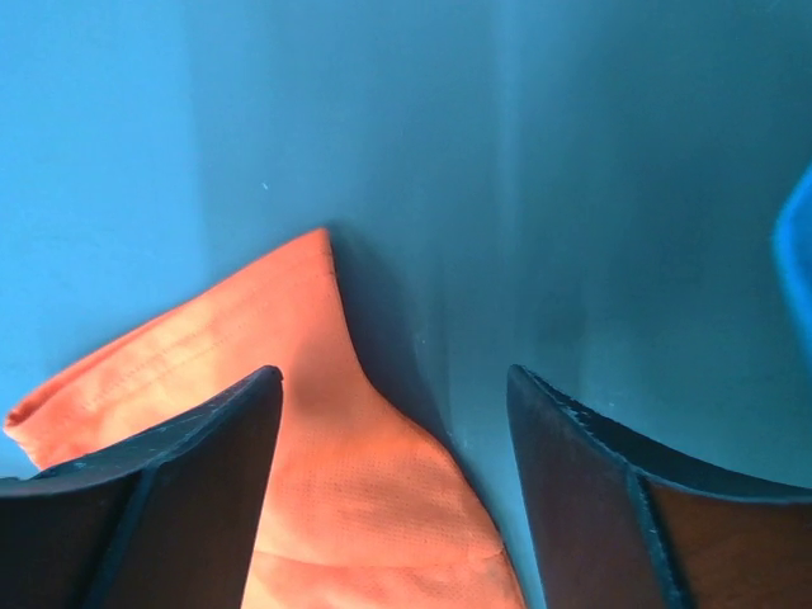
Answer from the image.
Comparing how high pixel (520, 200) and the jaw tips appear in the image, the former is higher.
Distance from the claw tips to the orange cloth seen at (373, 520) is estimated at 0.060 m.
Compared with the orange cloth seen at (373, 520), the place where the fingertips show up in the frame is higher.
